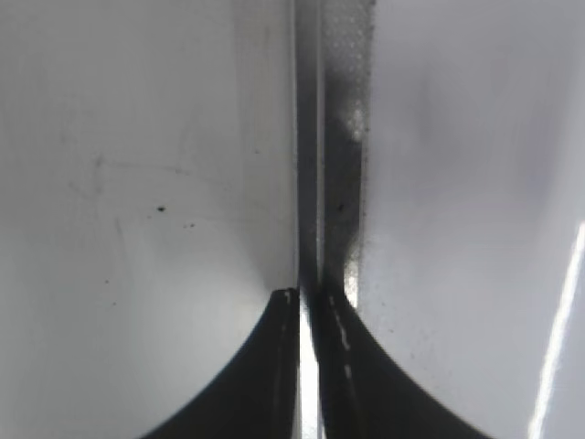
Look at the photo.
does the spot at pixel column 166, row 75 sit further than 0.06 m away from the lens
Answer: Yes
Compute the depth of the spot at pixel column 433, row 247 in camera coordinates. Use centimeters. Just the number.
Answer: 12.4
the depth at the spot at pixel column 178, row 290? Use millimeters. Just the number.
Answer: 125
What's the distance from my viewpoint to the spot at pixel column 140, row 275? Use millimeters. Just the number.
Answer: 123
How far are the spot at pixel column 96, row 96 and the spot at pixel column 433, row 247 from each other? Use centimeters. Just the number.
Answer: 9.4
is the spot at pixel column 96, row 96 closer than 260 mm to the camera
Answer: Yes
